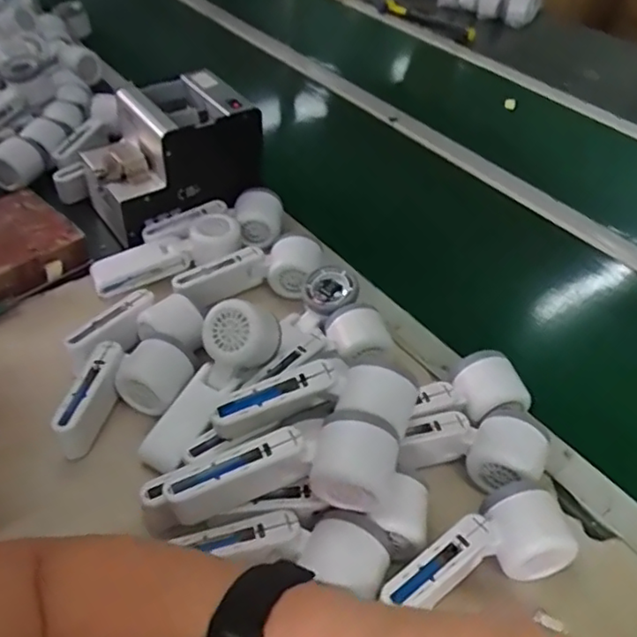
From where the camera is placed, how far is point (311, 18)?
1523 millimetres

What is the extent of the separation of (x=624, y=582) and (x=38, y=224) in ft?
2.026

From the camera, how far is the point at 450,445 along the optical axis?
517mm

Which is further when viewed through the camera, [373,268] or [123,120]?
[373,268]

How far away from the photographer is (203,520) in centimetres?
43.5

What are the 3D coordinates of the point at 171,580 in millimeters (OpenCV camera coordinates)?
(-69, 123, 289)

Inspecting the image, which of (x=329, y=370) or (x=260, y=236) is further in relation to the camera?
(x=260, y=236)

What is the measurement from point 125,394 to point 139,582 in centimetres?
24.6

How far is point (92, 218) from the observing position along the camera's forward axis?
68.7 cm

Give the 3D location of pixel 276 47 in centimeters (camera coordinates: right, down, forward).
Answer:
(-8.3, -53.7, 120.2)

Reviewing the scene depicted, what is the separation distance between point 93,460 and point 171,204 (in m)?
0.283

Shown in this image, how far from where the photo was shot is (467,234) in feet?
3.628

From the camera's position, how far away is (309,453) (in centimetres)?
42.9

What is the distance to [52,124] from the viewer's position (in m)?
0.748

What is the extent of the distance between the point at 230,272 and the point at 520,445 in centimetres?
32.2

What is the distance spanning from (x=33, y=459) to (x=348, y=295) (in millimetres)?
309

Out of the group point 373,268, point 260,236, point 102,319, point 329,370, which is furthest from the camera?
point 373,268

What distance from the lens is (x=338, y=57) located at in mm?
1722

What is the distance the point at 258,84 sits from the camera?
1507 mm

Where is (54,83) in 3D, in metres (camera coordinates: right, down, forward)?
(-0.313, -0.278, 0.714)

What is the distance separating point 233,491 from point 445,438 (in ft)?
0.604

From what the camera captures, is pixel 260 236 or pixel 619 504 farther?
pixel 260 236

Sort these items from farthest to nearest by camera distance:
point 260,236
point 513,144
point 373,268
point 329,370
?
point 513,144
point 373,268
point 260,236
point 329,370
